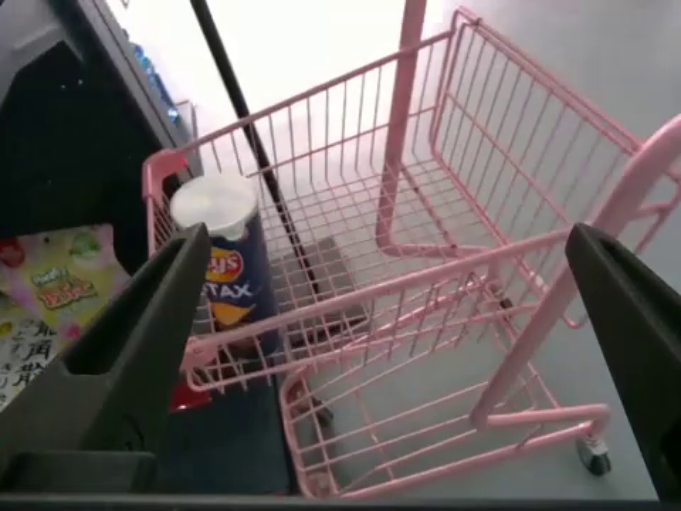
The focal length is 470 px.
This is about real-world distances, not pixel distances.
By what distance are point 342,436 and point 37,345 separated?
0.59 meters

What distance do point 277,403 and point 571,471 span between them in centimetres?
63.3

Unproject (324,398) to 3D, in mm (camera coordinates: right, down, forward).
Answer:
(-37, 337, 1088)

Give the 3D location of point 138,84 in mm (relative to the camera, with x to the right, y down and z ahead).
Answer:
(-293, -248, 678)

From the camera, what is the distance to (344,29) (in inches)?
88.95

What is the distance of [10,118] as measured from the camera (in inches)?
24.65

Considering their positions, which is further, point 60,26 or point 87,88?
point 87,88

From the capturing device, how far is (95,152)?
687mm

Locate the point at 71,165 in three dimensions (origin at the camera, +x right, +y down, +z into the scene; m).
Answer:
(-0.397, -0.133, 0.693)

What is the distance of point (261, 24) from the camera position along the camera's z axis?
237.5 centimetres

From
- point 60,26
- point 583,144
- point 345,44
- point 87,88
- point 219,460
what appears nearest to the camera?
point 60,26

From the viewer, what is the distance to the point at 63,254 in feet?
1.85

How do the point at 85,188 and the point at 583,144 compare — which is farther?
the point at 583,144

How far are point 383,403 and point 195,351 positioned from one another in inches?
29.72

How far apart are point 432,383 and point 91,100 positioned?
0.88 meters

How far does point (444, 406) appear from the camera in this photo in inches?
41.03

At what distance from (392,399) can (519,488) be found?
0.32 meters

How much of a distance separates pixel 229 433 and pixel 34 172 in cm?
62.5

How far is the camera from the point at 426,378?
1.09 metres

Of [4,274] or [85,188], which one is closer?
[4,274]

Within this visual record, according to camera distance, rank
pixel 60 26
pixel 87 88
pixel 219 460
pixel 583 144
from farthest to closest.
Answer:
1. pixel 583 144
2. pixel 219 460
3. pixel 87 88
4. pixel 60 26

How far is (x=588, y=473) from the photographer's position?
93.9 centimetres

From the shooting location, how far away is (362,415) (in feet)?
3.44
